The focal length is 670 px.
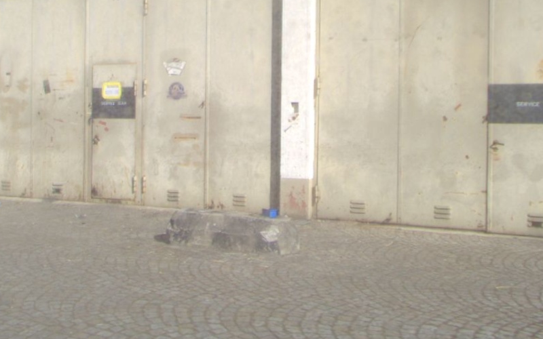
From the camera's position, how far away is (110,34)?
33.6 feet

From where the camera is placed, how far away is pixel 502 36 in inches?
333

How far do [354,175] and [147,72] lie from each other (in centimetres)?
350

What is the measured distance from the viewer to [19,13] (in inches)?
426

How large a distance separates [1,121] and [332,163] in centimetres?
579

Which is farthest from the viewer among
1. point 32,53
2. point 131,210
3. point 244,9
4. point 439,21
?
point 32,53

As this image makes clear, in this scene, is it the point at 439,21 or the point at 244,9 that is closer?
the point at 439,21

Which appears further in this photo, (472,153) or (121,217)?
(121,217)

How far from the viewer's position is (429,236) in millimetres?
8633

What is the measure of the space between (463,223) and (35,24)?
7250mm

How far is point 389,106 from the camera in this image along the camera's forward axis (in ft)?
29.3

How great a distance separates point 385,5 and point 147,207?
4491mm

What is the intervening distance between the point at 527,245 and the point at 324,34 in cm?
356

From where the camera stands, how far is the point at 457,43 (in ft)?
28.3

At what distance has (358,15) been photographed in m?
8.98

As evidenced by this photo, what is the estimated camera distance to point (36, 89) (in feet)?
35.3

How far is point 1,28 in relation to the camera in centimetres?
1094

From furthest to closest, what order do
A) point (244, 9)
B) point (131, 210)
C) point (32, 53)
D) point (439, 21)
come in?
point (32, 53) → point (131, 210) → point (244, 9) → point (439, 21)

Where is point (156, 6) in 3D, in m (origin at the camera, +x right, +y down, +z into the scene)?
(-1.77, -2.41, 9.96)

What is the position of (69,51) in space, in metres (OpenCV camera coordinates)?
(-3.31, -1.85, 10.51)

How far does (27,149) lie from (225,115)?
366cm

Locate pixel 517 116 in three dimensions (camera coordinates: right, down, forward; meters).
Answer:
(2.95, -0.63, 8.44)
